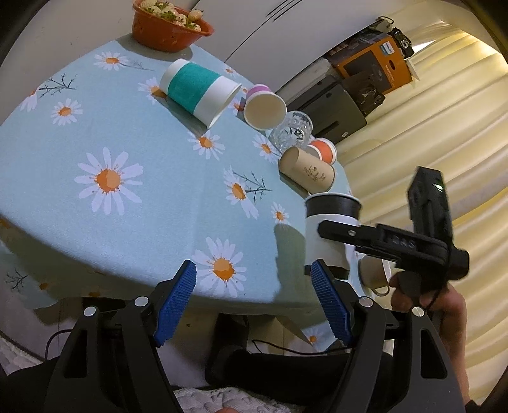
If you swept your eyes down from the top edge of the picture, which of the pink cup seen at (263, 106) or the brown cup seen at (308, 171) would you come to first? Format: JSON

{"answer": "the pink cup"}

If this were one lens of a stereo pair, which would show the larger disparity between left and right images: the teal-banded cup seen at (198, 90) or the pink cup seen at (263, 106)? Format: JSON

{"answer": "the teal-banded cup"}

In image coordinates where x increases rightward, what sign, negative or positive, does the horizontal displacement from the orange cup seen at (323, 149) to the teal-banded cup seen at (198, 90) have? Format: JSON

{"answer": "negative"}

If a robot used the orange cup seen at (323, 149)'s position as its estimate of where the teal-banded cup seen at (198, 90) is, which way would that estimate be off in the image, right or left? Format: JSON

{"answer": "right"}

